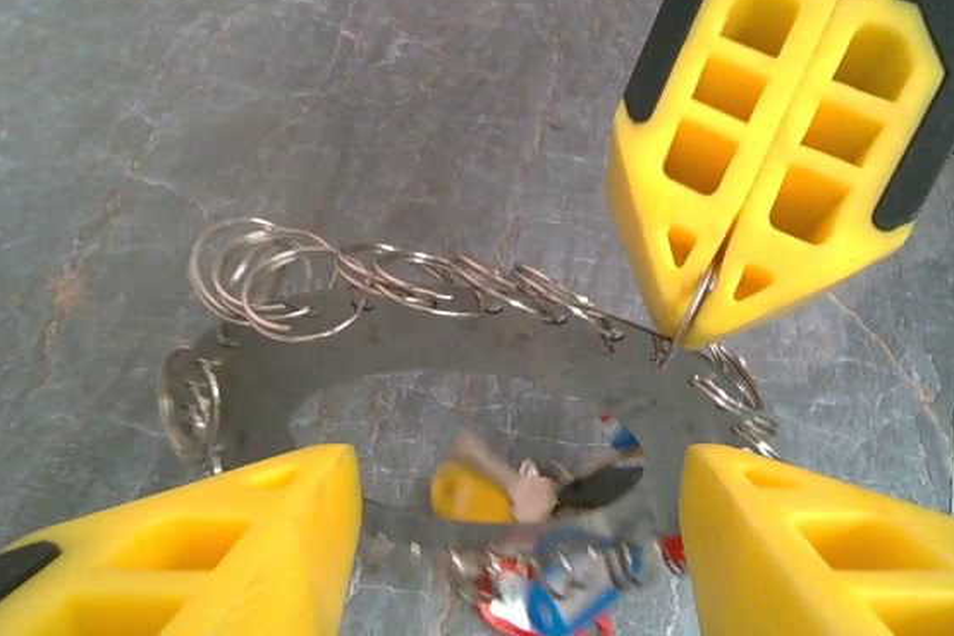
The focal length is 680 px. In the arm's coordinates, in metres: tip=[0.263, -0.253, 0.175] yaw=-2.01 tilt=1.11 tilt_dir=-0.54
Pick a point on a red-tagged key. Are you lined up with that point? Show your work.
Red-tagged key: pixel (502, 609)
Spot straight below the gripper: (427, 625)
Offset right in the picture ≈ 0.024 m
Offset up in the picture ≈ 0.005 m
Picture right, in the arm's axes = (cos(yaw), sin(yaw)) = (cos(-2.01), sin(-2.01)) = (-0.425, -0.905)
Picture up, in the arm's axes = (-sin(yaw), cos(yaw)) = (0.905, -0.425)
Move = offset right * picture right + offset up * picture up = 0.024 * (-0.425, -0.905) + 0.005 * (0.905, -0.425) = (-0.006, -0.024) m
Goal = tip + move = (0.263, -0.253) + (-0.006, -0.024) = (0.257, -0.277) m
Distance to move = sqrt((-0.006)^2 + (-0.024)^2) = 0.025 m
Lined up (within 0.02 m)? 0.025 >= 0.02, so no
